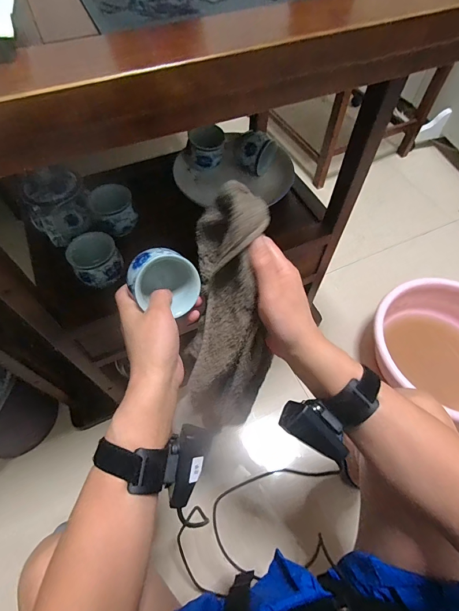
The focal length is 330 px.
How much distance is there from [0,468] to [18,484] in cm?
5.6

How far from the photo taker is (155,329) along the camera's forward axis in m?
0.302

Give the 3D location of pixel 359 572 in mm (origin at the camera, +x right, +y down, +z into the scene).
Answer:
(155, 318, 392)

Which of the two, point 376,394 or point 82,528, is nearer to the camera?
point 82,528

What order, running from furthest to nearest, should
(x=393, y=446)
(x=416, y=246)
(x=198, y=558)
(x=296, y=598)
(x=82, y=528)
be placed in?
(x=416, y=246) → (x=198, y=558) → (x=296, y=598) → (x=393, y=446) → (x=82, y=528)

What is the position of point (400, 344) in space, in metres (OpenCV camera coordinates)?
(0.529, 0.120, 1.017)

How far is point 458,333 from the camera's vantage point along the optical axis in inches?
35.84

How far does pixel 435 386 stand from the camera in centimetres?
100.8

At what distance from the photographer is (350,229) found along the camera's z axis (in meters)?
1.254

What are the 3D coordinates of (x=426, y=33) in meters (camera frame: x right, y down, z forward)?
(0.210, -0.290, 0.351)

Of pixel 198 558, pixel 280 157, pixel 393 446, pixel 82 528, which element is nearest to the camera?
pixel 82 528

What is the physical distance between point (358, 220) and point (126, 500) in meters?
1.216

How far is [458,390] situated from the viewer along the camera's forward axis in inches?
38.55

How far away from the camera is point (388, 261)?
1.244 m

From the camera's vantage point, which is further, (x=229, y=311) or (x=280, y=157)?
(x=280, y=157)

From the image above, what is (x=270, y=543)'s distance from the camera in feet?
2.176

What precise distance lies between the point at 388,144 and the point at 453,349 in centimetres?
80.9

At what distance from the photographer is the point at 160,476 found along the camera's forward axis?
293 mm

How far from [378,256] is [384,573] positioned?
1.092 m

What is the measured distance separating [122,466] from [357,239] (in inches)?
47.37

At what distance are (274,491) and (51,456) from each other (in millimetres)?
548

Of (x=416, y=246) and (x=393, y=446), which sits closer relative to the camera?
(x=393, y=446)

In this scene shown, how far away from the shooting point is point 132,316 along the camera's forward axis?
0.319 meters
